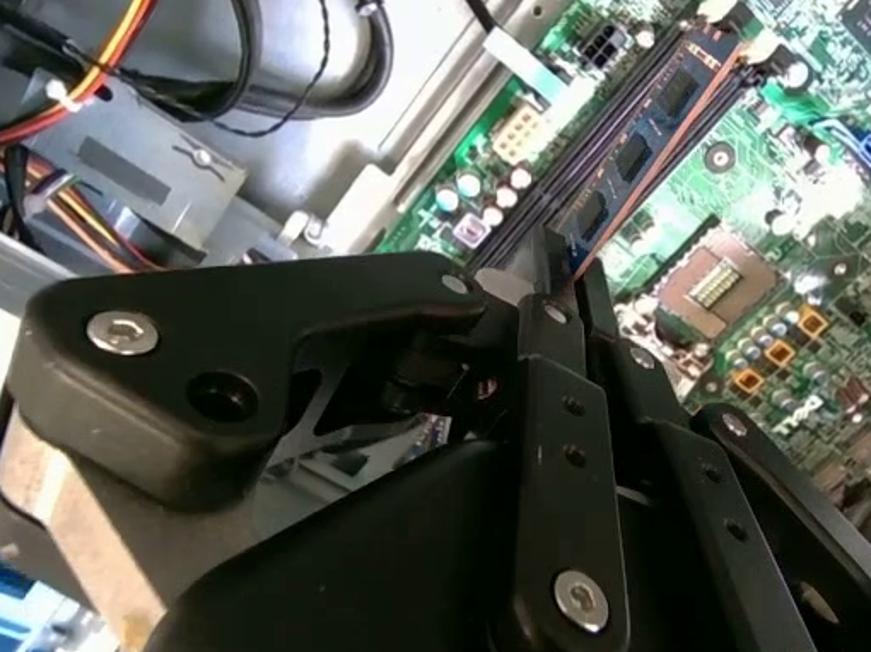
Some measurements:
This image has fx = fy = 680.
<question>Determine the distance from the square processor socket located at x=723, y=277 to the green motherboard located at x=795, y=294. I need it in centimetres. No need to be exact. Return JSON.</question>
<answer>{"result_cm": 3}</answer>
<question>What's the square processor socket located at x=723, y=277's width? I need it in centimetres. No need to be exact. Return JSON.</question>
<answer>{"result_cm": 4}</answer>
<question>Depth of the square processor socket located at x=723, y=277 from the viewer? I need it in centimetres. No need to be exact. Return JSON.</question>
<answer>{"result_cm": 28}</answer>
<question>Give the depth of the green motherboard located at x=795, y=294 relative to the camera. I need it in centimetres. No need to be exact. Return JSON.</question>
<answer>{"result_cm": 29}</answer>
